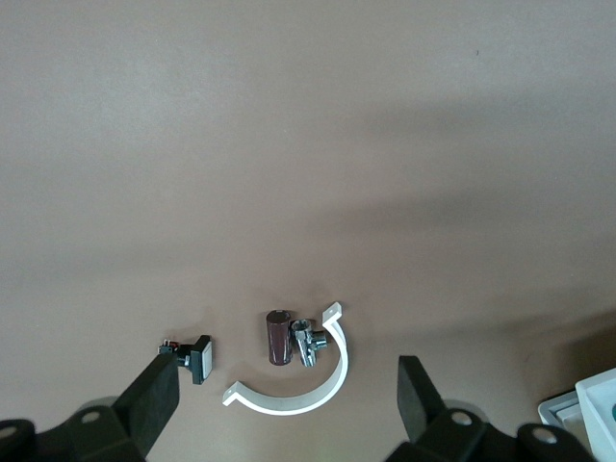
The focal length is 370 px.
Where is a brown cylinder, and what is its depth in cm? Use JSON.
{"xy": [280, 337], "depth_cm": 43.8}
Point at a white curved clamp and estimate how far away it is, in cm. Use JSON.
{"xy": [344, 372], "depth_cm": 46.2}
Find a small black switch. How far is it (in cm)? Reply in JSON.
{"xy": [197, 359], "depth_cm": 44.0}
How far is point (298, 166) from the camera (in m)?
0.398
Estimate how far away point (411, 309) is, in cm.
46.0
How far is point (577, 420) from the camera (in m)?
0.486
